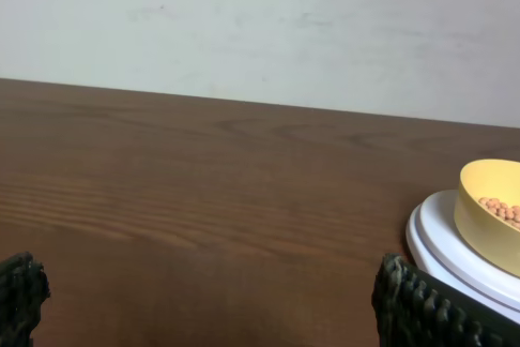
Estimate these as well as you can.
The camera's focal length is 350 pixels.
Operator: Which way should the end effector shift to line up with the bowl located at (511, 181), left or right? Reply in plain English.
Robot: It's right for the bowl located at (511, 181).
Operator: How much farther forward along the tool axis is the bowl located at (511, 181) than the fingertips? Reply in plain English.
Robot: 20.8 centimetres in the pointing direction.
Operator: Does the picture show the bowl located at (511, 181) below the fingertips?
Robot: No.
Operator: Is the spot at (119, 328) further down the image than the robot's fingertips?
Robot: Yes.
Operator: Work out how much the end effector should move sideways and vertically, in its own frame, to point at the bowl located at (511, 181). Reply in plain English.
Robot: You'd move 27.9 centimetres to the right and 9.2 centimetres down.
